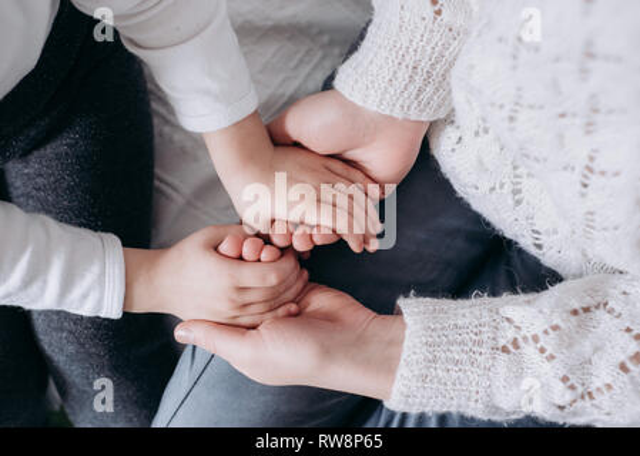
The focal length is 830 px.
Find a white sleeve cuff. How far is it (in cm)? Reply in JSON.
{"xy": [113, 277], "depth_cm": 58.8}
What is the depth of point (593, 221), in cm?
51.0
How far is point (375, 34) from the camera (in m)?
0.57
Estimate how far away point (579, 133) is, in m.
0.47
